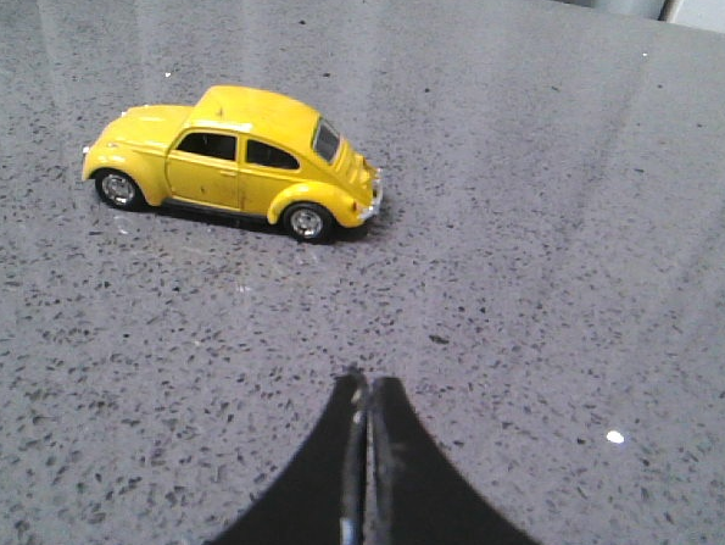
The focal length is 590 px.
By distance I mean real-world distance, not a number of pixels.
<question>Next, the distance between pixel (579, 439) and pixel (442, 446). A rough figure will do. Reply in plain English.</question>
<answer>Going straight from pixel (579, 439) to pixel (442, 446) covers 40mm.</answer>
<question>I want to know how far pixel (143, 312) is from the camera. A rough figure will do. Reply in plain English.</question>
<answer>The camera's distance to pixel (143, 312) comes out to 185mm.</answer>
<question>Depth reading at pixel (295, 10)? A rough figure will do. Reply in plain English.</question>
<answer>The camera's distance to pixel (295, 10) comes out to 435mm.</answer>
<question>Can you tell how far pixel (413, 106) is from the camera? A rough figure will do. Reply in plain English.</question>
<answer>From the lens, pixel (413, 106) is about 332mm away.</answer>
